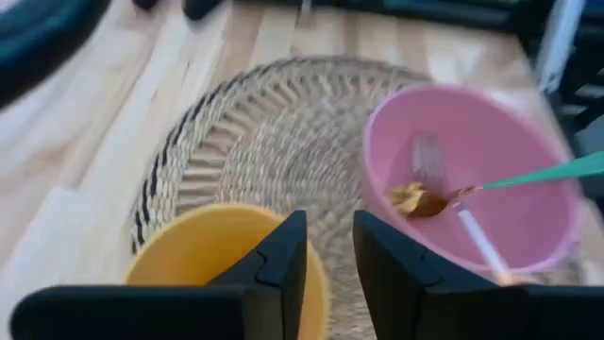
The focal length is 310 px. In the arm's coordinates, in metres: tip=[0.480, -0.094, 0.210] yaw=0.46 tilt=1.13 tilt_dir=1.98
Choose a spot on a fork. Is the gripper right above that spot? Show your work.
Fork: pixel (429, 155)
Where the gripper would land: (320, 266)
Offset right in the picture ≈ 0.114 m
Offset up in the picture ≈ 0.144 m
Picture right, in the arm's axes = (cos(yaw), sin(yaw)) = (cos(0.46), sin(0.46)) = (0.896, 0.444)
Picture up, in the arm's axes = (-sin(yaw), cos(yaw)) = (-0.444, 0.896)
Move = offset right × picture right + offset up × picture up = 0.114 × (0.896, 0.444) + 0.144 × (-0.444, 0.896) = (0.038, 0.180) m
Goal = tip + move = (0.480, -0.094) + (0.038, 0.180) = (0.518, 0.086) m
Length of the move = √(0.038² + 0.180²) = 0.184 m
Lined up (within 0.02 m)? 0.184 ≥ 0.02, so no
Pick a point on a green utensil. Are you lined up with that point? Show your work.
Green utensil: pixel (546, 172)
Where the gripper would land: (320, 266)
Offset right in the picture ≈ 0.173 m
Offset up in the picture ≈ 0.093 m
Picture right, in the arm's axes = (cos(yaw), sin(yaw)) = (cos(0.46), sin(0.46)) = (0.896, 0.444)
Picture up, in the arm's axes = (-sin(yaw), cos(yaw)) = (-0.444, 0.896)
Move = offset right × picture right + offset up × picture up = 0.173 × (0.896, 0.444) + 0.093 × (-0.444, 0.896) = (0.114, 0.160) m
Goal = tip + move = (0.480, -0.094) + (0.114, 0.160) = (0.594, 0.066) m
Length of the move = √(0.114² + 0.160²) = 0.196 m
Lined up (within 0.02 m)? 0.196 ≥ 0.02, so no
